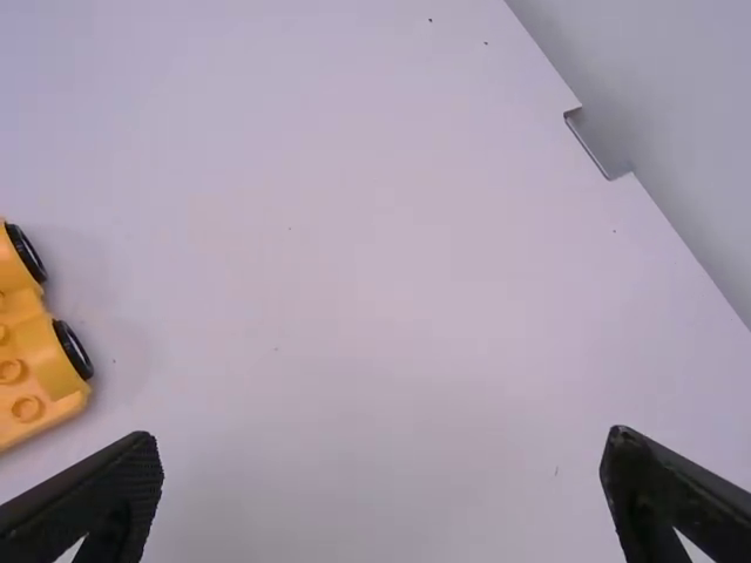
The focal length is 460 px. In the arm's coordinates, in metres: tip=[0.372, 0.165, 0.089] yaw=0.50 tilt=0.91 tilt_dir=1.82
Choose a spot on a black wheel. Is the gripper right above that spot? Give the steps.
Black wheel: at (25, 249)
Where the gripper would land: (294, 476)
Gap right in the image ≈ -0.120 m
Gap up in the image ≈ 0.086 m
Image right, in the arm's axes = (cos(yaw), sin(yaw)) = (cos(0.50), sin(0.50)) = (0.878, 0.479)
Image up, in the arm's axes = (-sin(yaw), cos(yaw)) = (-0.479, 0.878)
Move = gap right · image right + gap up · image up = -0.120 · (0.878, 0.479) + 0.086 · (-0.479, 0.878) = (-0.147, 0.018) m
New position = tip + move = (0.372, 0.165) + (-0.147, 0.018) = (0.225, 0.183) m
Length of the move = √((-0.147)² + 0.018²) = 0.148 m
Lined up (within 0.02 m)? 0.148 ≥ 0.02, so no
